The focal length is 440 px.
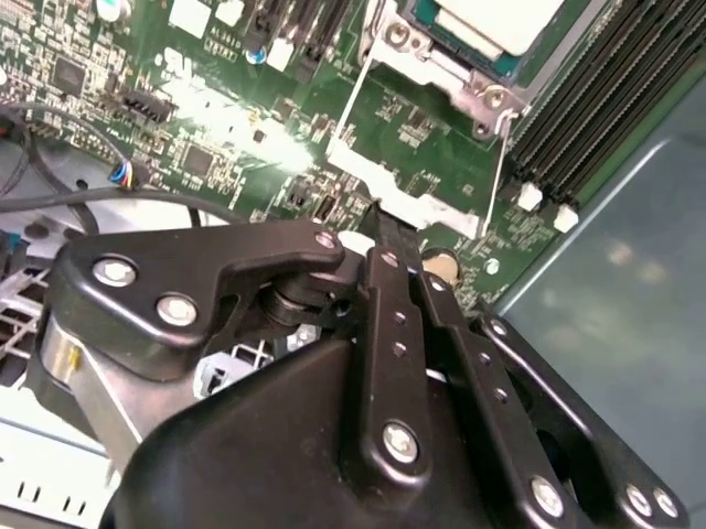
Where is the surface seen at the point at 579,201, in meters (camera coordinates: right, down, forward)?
(0.104, -0.028, 0.198)

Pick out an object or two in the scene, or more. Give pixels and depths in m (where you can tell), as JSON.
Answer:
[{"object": "thin wire lever", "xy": [355, 93]}, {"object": "cpu", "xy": [496, 22], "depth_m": 0.156}]

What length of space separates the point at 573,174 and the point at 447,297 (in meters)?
0.108

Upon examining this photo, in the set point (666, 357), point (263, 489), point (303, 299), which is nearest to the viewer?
point (263, 489)

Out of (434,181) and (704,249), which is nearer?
(704,249)

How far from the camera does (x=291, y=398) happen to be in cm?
6.9

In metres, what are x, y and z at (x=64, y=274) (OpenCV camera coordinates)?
(-0.043, 0.002, 0.066)

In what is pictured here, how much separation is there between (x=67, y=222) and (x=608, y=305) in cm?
25.7

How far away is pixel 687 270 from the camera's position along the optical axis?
0.145m

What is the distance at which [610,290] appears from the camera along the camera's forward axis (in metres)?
0.171

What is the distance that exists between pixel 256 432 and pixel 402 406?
2.3 cm

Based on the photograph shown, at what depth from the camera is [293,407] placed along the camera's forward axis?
2.67 inches

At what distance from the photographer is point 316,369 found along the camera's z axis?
7.8 centimetres

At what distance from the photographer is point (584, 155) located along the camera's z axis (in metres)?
0.188

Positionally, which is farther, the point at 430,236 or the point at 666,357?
the point at 430,236

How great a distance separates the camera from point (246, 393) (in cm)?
6.6

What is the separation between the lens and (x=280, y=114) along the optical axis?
0.183 metres

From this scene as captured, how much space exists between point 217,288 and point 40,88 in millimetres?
162
